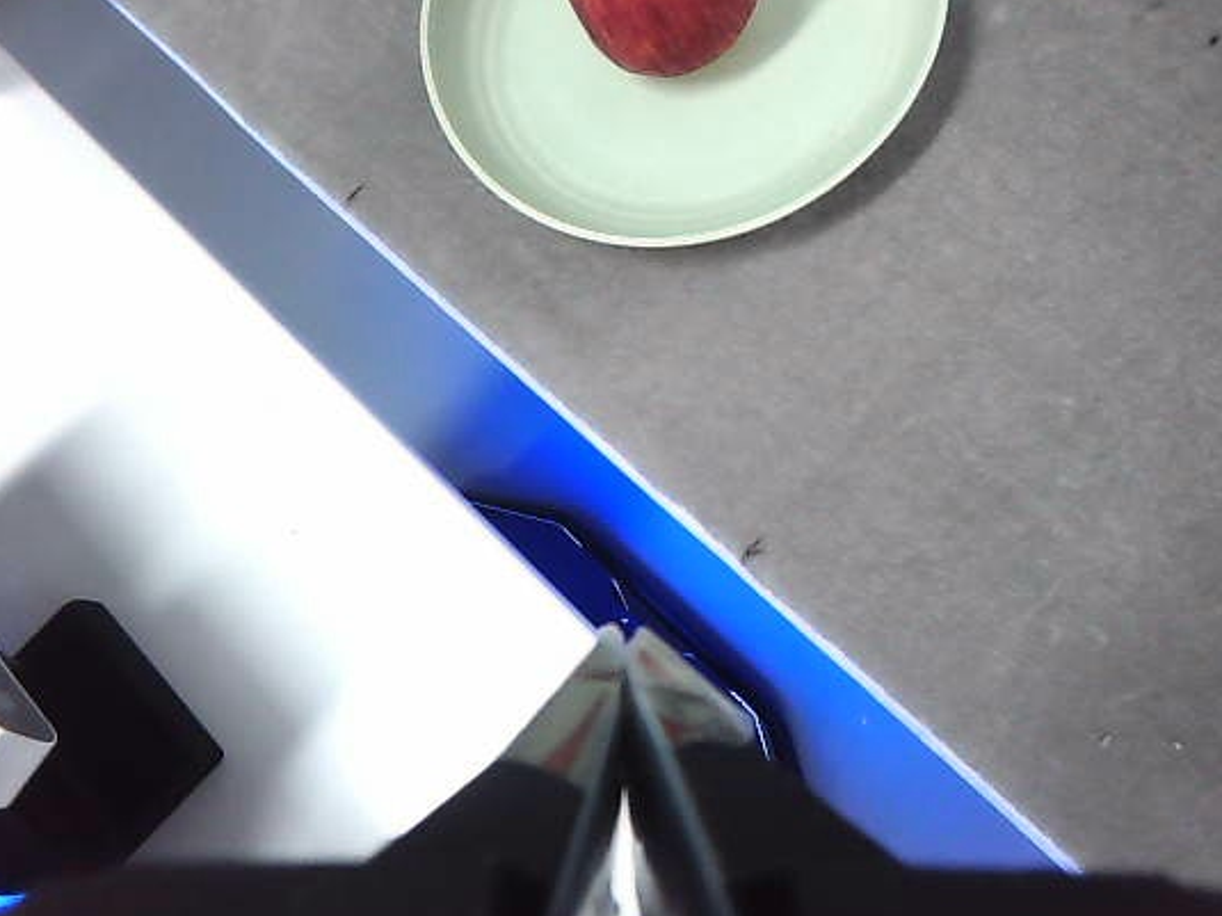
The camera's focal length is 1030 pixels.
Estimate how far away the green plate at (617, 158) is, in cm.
39.5
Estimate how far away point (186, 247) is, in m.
0.433
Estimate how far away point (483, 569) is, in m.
0.381
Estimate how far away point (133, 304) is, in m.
0.430
